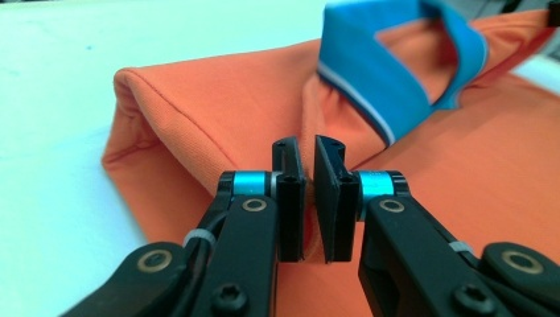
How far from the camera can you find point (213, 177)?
115 mm

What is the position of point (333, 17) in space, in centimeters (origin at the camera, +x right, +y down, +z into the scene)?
(3.3, -8.6, 17.4)

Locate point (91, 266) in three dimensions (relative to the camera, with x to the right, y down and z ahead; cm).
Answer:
(-8.3, 4.7, 12.5)

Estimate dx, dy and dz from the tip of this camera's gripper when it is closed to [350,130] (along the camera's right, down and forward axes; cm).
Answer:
(3.3, -2.5, 5.9)

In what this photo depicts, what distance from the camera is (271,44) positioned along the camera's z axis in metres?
0.32

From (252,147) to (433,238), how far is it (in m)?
0.09

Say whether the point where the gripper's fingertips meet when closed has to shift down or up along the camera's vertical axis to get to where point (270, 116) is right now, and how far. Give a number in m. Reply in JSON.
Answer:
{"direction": "up", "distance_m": 0.031}

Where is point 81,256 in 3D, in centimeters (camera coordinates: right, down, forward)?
(-8.9, 4.4, 12.7)

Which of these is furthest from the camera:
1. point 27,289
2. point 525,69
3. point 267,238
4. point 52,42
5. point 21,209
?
point 525,69

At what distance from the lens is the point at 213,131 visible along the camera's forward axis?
13.0cm

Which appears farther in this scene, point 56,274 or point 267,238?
point 56,274

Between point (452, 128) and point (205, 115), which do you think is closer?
point (205, 115)

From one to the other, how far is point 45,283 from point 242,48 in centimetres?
25.0

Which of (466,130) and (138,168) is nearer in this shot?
(138,168)

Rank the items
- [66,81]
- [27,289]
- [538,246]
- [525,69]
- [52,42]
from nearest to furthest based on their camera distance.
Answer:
[27,289] < [538,246] < [66,81] < [52,42] < [525,69]

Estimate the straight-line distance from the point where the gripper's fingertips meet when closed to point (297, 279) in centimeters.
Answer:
5.6

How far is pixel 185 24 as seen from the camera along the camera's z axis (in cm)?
31.3

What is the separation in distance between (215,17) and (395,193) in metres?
0.33

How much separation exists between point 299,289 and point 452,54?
0.22 m

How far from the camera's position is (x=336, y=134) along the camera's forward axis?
6.56 inches

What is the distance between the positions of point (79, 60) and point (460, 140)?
322mm

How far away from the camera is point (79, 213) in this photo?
5.57 inches

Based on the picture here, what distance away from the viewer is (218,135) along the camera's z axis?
129 mm

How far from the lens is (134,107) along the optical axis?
146mm

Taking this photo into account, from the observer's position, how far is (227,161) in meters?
0.12

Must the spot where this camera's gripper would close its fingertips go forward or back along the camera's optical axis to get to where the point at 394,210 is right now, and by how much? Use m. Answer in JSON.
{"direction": "back", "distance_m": 0.042}

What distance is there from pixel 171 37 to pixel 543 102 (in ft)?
1.35
